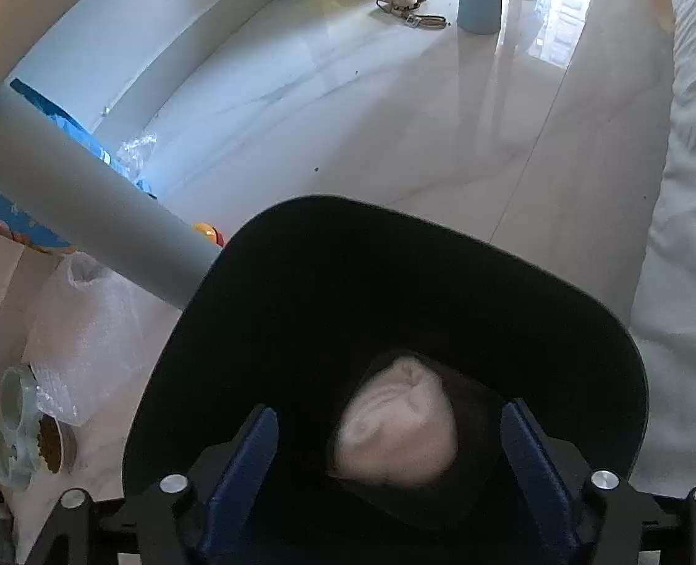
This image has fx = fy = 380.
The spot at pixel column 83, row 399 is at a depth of 0.502 meters.
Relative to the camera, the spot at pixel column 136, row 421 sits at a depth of 0.168 meters.
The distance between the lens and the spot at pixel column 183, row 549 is 0.053 meters.
